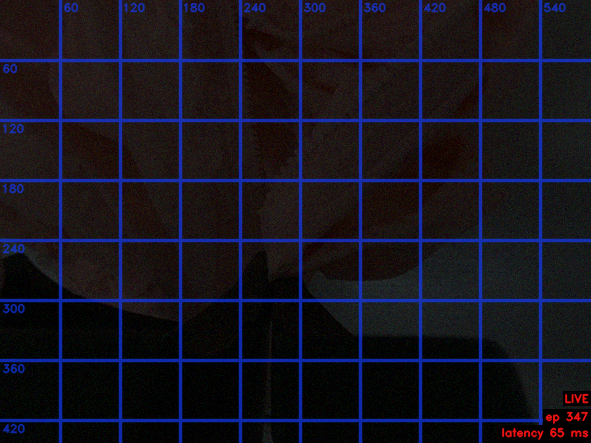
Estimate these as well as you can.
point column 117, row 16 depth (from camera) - 197 mm.
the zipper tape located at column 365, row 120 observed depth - 121 mm.
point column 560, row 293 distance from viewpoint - 171 mm.
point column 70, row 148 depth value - 246 mm.
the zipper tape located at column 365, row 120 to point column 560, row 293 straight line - 120 mm.
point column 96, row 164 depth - 245 mm.
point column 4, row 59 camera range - 267 mm.
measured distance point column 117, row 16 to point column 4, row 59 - 129 mm.
